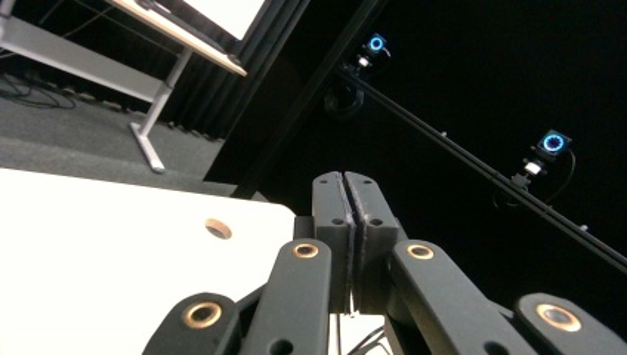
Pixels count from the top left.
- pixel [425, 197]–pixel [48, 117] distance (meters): 1.89
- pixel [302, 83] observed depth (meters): 1.65
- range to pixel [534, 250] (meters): 1.13
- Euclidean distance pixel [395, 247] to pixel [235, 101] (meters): 2.69
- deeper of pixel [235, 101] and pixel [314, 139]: pixel [235, 101]
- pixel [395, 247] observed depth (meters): 0.07
